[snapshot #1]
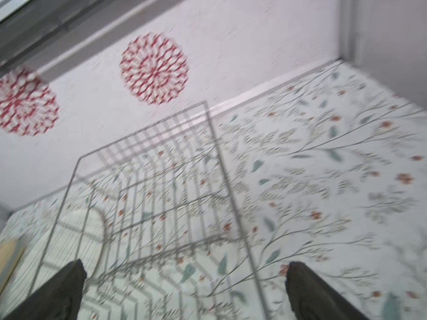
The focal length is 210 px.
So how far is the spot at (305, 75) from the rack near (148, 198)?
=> 19.1 inches
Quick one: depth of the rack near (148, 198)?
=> 19.0 inches
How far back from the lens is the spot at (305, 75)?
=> 22.2 inches
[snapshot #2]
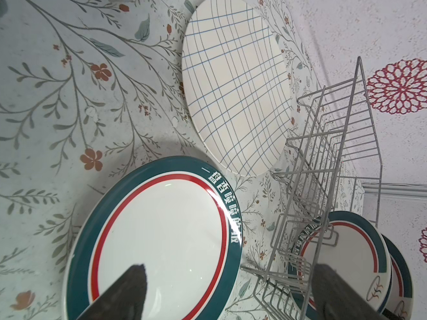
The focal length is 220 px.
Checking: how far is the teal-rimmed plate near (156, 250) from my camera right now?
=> 9.2 inches
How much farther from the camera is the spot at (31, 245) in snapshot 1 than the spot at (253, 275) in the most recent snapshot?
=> 7.6 inches
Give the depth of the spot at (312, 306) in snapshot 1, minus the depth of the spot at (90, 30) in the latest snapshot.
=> -4.6 inches
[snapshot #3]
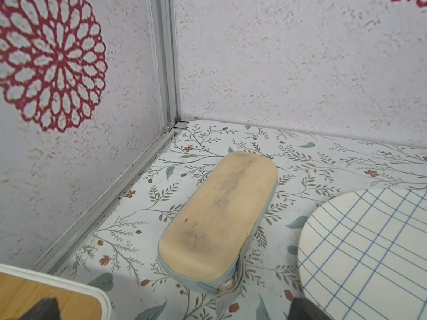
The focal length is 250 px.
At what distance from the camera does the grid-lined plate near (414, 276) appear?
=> 9.5 inches
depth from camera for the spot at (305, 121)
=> 19.4 inches
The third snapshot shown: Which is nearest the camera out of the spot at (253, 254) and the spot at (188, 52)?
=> the spot at (253, 254)
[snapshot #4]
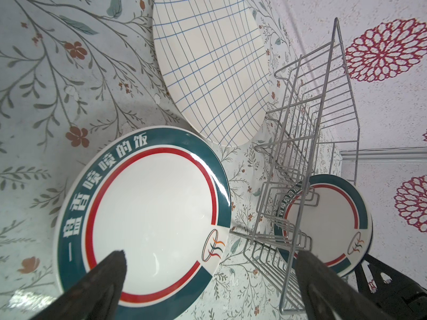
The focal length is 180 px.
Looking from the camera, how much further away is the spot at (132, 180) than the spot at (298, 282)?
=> 3.6 inches
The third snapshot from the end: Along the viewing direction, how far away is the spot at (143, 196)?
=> 8.7 inches
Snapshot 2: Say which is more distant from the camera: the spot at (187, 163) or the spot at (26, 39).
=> the spot at (187, 163)
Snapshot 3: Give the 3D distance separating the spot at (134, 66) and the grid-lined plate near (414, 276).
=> 17.6 inches
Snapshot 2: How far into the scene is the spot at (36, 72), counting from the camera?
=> 6.9 inches
